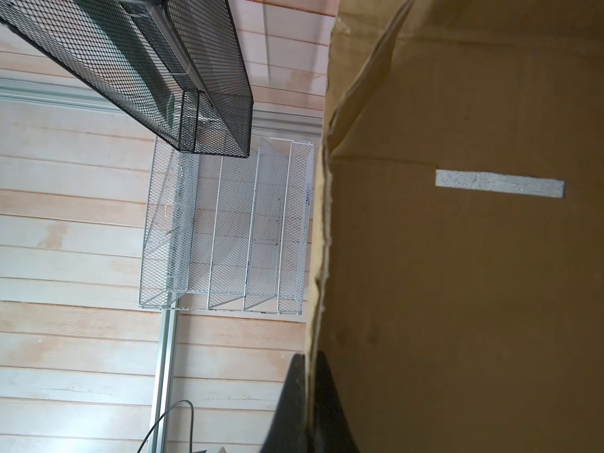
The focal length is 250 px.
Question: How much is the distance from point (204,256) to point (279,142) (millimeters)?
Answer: About 310 mm.

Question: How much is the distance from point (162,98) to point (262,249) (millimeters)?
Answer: About 349 mm.

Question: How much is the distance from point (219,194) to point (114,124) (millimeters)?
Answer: About 288 mm.

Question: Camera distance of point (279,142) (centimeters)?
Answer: About 60.6 cm.

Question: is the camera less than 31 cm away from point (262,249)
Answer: No.

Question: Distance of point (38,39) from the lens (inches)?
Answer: About 7.8 in.

